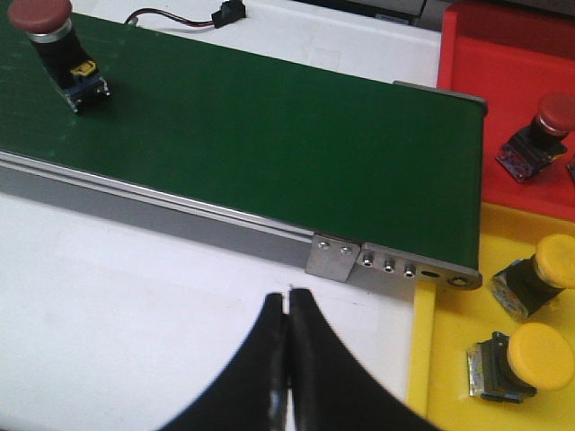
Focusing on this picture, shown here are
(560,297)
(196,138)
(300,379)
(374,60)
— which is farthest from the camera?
(374,60)

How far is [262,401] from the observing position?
0.220ft

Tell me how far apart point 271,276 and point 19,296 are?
18.9 cm

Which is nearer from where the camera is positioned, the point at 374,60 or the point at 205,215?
the point at 205,215

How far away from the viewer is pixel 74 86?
30.9 cm

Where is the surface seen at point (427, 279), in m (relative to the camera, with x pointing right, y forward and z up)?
(0.097, 0.302, -0.050)

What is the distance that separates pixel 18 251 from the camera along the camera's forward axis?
0.351 metres

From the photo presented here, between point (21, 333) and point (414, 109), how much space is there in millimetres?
338

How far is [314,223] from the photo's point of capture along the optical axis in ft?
0.977

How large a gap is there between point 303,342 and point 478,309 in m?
0.300

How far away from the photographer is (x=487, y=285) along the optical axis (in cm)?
35.1

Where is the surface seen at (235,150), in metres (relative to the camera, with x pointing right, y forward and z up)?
(-0.036, 0.323, 0.040)

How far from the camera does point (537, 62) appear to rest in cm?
48.3

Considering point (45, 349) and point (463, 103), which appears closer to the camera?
point (45, 349)

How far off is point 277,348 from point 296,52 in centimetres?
43.9

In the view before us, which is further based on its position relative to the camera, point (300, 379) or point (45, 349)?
point (45, 349)

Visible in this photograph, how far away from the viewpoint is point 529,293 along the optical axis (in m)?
0.312

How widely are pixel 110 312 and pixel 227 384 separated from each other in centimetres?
28.8

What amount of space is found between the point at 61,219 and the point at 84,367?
0.124m

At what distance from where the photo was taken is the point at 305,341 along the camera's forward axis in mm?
87

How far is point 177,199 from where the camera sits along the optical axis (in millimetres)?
303

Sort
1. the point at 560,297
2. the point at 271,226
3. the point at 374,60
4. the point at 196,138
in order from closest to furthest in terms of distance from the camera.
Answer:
the point at 271,226 < the point at 196,138 < the point at 560,297 < the point at 374,60

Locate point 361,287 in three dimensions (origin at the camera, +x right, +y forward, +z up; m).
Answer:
(0.061, 0.351, -0.065)
